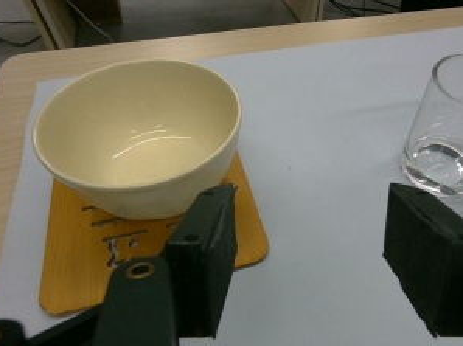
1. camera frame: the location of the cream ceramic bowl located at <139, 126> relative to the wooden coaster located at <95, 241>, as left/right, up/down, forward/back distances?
Right 1.4cm; up 8.2cm; forward 3.5cm
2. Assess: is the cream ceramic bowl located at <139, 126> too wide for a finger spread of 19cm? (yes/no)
No
